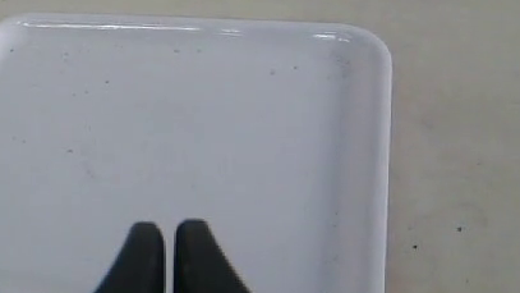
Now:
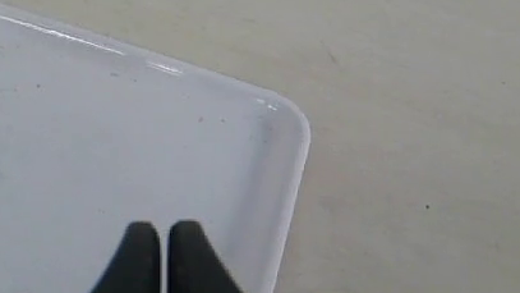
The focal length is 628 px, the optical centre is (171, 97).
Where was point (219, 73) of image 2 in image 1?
[281, 21]
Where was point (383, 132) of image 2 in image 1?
[472, 33]
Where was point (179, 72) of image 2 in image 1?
[240, 30]
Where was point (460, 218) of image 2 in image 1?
out of view
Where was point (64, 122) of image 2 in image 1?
[139, 109]
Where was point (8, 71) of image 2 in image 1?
[76, 75]
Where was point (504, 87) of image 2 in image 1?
out of view
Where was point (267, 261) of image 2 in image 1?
[374, 196]
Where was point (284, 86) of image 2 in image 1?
[352, 15]
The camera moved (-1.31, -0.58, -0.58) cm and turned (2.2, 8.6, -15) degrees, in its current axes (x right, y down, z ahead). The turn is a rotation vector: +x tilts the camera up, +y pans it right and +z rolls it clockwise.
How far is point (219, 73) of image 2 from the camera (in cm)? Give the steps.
Match in image 1: (281, 21)
Lens distortion: small
Without the rotation = (281, 21) rotated by (-2.2, -8.6, 15) degrees = (199, 64)
Shift in x = 199 - 219 = -20 px
Pixels from centre = 199 - 171 = 28 px
Depth = (focal length * move right - pixels from centre * move ahead) / shift = (628 * (-1.31) - 28 * (-0.58)) / (-20) = (-822.68 - (-16.24)) / (-20) = -806.44 / (-20) = 40.3 cm
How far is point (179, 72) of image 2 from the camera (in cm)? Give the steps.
Match in image 1: (240, 30)
Lens distortion: small
Without the rotation = (240, 30) rotated by (-2.2, -8.6, 15) degrees = (158, 62)
Shift in x = 158 - 179 = -21 px
Pixels from centre = 158 - 171 = -13 px
Depth = (focal length * move right - pixels from centre * move ahead) / shift = (628 * (-1.31) - (-13) * (-0.58)) / (-21) = (-822.68 - 7.54) / (-21) = -830.22 / (-21) = 39.5 cm
